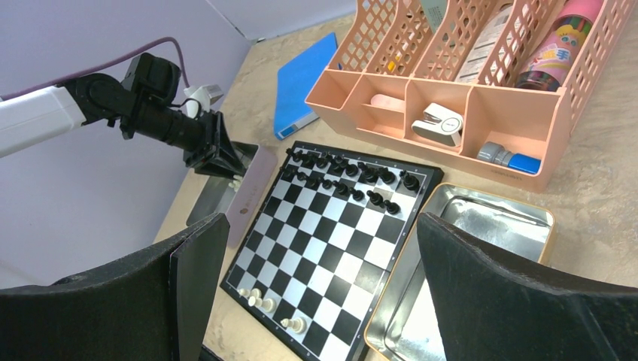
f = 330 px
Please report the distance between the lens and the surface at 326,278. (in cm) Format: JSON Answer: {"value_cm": 42.8}
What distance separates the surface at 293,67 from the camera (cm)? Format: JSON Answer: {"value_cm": 72.7}
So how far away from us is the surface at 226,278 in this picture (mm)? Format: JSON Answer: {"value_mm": 539}
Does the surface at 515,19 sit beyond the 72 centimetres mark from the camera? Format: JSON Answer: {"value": false}
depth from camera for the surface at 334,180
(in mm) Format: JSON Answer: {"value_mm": 465}
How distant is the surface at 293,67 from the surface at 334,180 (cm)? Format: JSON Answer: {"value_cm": 37.6}
